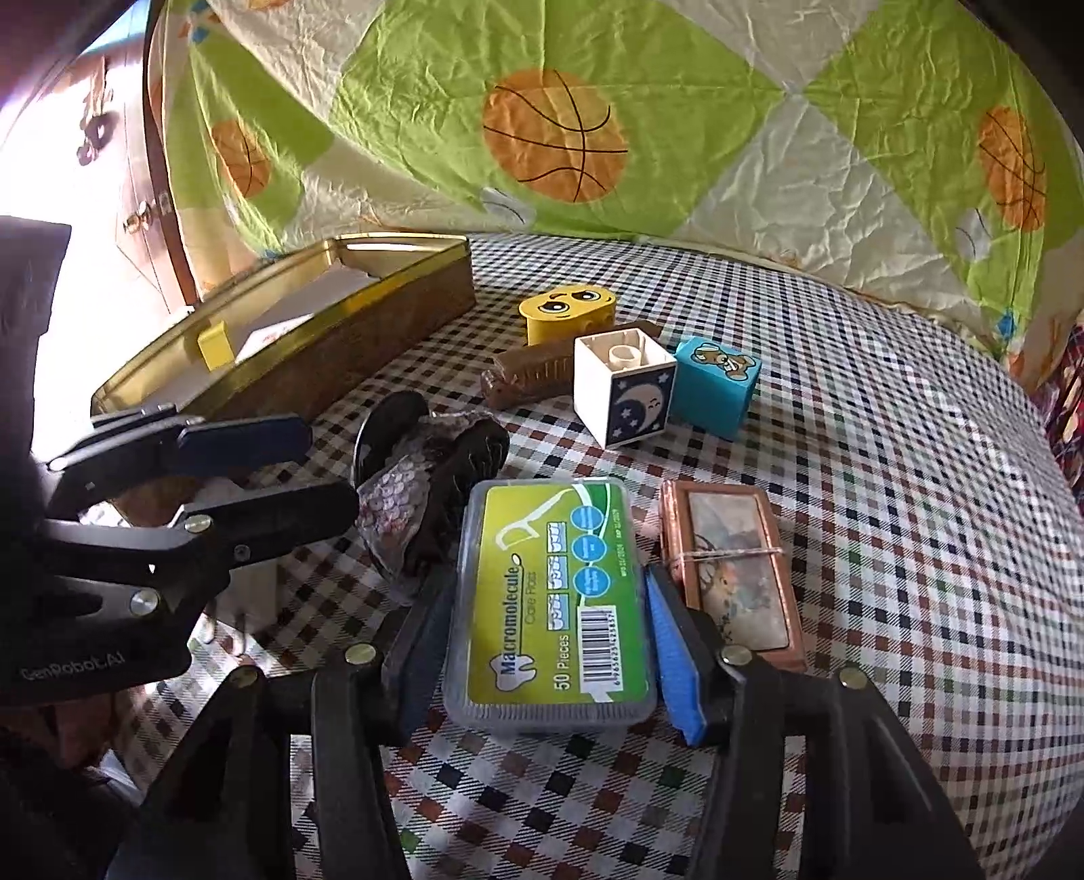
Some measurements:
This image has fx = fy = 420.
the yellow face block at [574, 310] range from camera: 8.4 inches
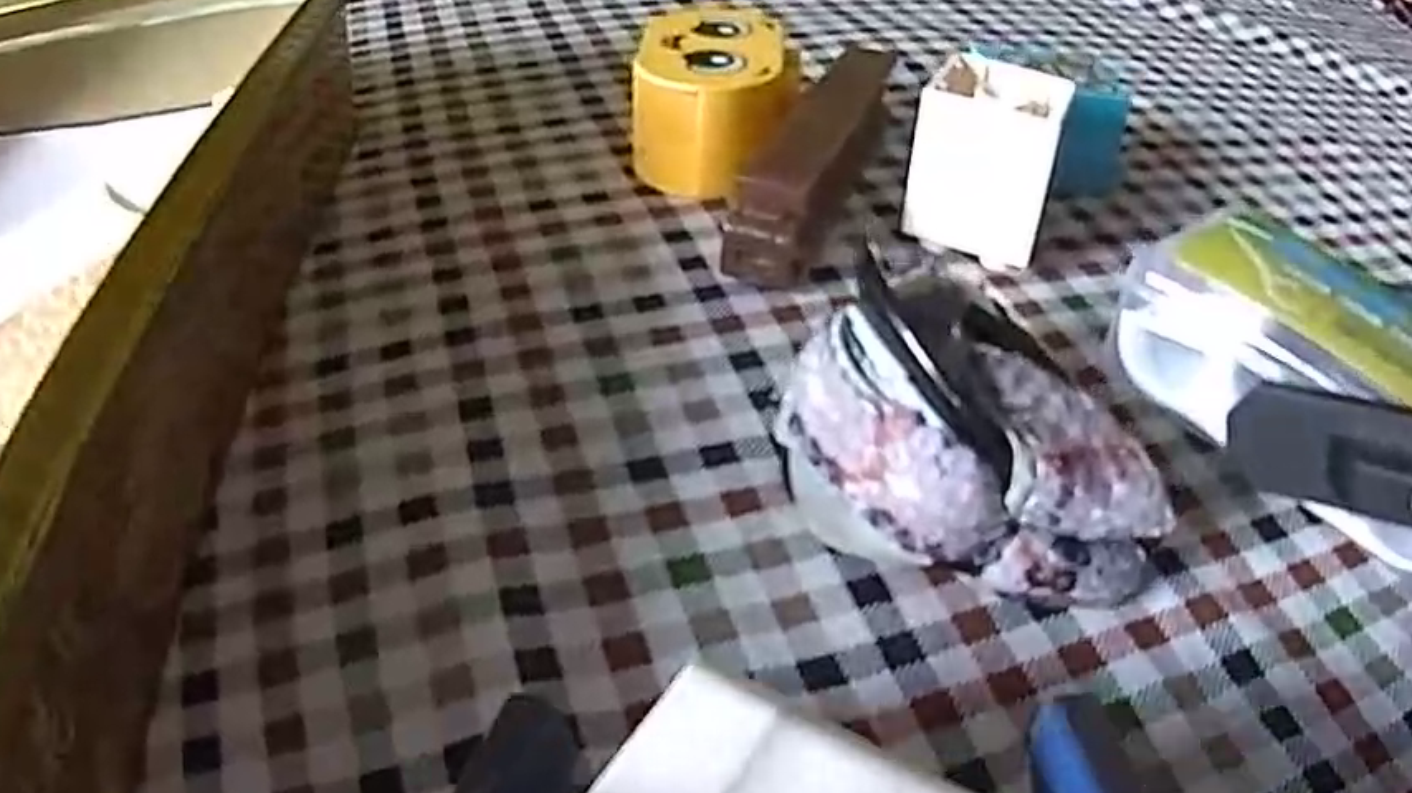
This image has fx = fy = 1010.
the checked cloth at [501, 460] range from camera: 6.9 inches
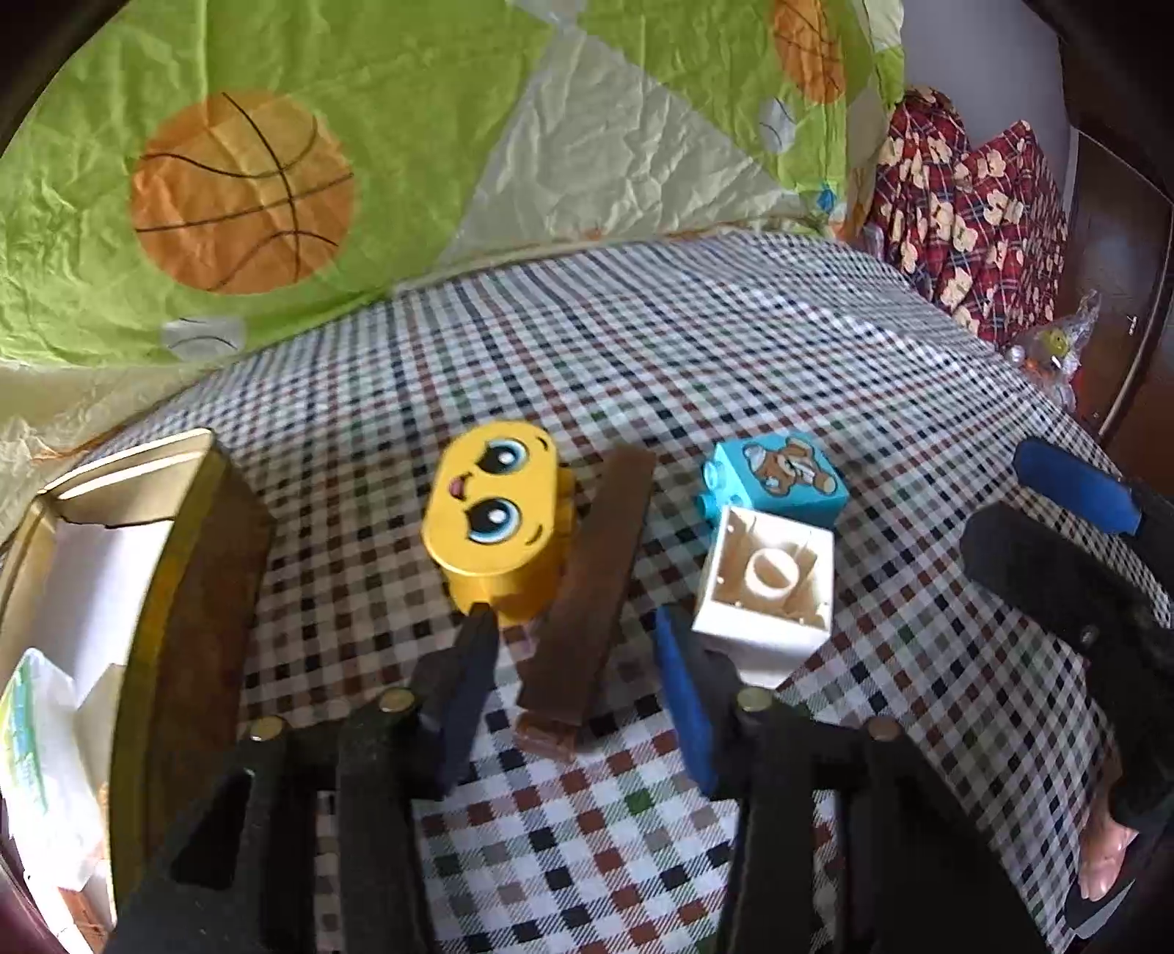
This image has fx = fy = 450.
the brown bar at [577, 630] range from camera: 4.3 inches
